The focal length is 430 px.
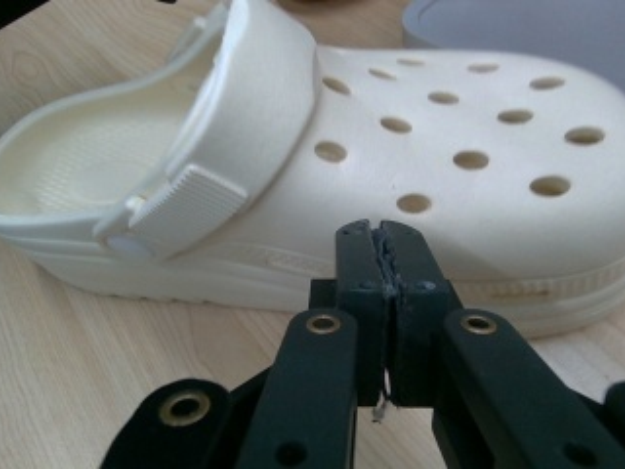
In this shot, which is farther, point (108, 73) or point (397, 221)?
point (108, 73)

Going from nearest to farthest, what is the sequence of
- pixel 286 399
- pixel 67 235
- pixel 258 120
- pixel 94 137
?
pixel 286 399
pixel 258 120
pixel 67 235
pixel 94 137

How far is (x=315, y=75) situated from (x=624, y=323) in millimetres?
139

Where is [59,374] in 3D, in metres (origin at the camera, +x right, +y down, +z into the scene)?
(-0.109, 0.061, 0.191)

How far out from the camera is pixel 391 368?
77 millimetres

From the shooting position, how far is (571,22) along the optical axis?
212mm

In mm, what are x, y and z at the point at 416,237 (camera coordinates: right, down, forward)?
(23, 1, 90)

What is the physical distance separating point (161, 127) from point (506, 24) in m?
0.19

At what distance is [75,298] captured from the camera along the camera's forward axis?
0.21m

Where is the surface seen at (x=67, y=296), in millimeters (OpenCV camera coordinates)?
(-117, 30, 211)

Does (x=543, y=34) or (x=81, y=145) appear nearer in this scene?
(x=81, y=145)

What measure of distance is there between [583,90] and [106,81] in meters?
0.29

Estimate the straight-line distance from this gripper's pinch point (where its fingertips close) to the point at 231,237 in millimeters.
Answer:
40

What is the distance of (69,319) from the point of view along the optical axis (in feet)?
0.67

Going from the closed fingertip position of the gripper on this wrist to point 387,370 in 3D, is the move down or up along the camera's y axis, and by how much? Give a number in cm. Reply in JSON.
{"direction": "down", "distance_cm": 1.9}

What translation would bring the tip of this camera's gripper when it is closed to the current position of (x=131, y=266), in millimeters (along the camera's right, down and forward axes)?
(-86, 6, 57)

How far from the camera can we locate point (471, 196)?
9.4 cm

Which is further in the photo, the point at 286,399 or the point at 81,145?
the point at 81,145

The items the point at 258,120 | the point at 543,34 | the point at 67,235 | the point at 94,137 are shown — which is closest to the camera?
the point at 258,120

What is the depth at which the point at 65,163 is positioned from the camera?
7.02 inches

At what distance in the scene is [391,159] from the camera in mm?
98

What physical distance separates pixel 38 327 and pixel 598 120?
0.23 m

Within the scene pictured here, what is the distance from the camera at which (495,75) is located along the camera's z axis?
0.385 ft

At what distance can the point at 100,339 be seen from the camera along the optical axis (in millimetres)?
195

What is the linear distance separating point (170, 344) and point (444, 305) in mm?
144

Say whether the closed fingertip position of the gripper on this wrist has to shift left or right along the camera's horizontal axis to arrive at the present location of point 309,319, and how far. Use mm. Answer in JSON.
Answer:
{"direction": "left", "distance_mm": 17}

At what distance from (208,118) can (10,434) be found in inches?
6.98
